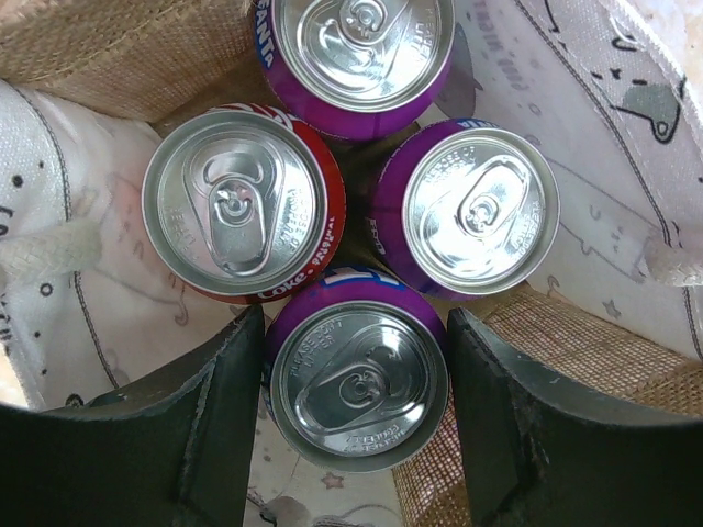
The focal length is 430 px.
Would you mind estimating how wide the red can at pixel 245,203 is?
It measures about 5.6 cm.
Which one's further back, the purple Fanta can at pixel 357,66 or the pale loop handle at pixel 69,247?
The purple Fanta can, by depth.
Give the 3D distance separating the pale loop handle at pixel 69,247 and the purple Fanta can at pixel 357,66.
Estimated: 9.2 cm.
